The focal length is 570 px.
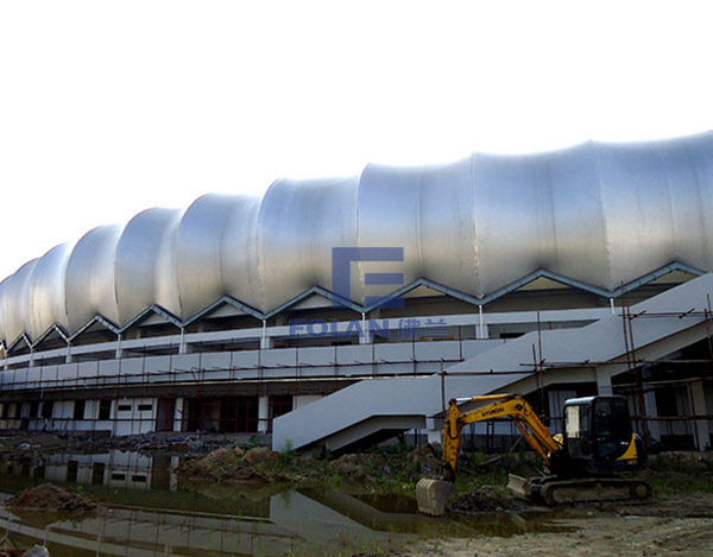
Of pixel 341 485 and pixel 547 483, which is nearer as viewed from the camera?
pixel 547 483

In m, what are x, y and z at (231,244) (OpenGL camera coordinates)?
(-6.99, 1.92, -31.92)

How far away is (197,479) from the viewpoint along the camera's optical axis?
1569 centimetres

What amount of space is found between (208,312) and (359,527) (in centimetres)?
2496

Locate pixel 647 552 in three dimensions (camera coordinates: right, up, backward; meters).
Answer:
(3.60, -3.41, -7.10)

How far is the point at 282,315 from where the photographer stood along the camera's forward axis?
104 feet

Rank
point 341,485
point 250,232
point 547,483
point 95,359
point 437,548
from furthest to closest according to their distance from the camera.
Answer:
point 95,359, point 250,232, point 341,485, point 547,483, point 437,548

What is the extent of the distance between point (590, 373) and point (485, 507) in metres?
9.33

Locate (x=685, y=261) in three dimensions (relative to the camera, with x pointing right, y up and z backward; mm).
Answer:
(14791, 749, -25766)

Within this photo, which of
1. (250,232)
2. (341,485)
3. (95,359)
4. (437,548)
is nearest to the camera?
(437,548)

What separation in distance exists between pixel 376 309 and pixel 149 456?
12604mm

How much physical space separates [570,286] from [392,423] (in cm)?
1306

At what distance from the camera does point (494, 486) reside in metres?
13.1

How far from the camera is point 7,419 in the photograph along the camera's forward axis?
41.0 meters

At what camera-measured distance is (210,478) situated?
622 inches

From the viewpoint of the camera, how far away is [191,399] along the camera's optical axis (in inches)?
1220

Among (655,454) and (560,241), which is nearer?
(655,454)

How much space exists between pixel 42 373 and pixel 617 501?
37.5 meters

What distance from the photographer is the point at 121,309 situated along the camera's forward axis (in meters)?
35.3

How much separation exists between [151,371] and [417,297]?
1525 centimetres

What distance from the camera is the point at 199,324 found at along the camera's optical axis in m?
33.8

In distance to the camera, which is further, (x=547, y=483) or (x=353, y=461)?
(x=353, y=461)

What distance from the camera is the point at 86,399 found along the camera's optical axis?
34188mm
